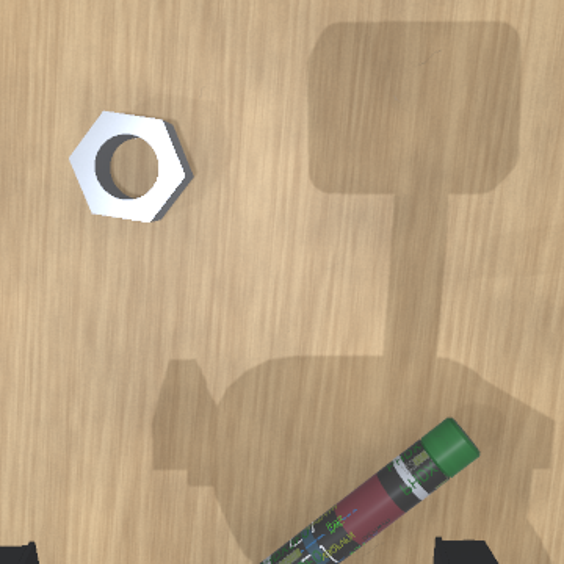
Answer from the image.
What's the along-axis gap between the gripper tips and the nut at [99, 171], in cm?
Roughly 12.0 cm.
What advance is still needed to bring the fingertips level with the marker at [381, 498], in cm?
Roughly 8.9 cm.
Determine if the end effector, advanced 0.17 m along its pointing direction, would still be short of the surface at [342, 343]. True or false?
False.
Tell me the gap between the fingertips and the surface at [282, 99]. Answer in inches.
Roughly 5.9 in.
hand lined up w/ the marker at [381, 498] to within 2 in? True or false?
False.
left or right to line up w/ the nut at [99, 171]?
Left.
